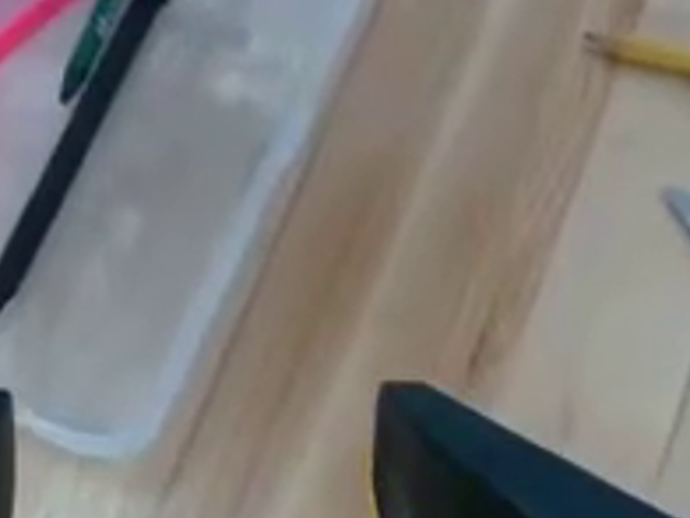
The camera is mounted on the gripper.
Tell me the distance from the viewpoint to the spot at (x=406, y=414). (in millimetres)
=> approximately 104 millimetres
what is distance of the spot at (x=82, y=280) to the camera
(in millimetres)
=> approximately 349 millimetres
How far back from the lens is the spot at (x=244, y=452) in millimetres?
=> approximately 331 millimetres
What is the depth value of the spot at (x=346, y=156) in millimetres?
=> approximately 368 millimetres
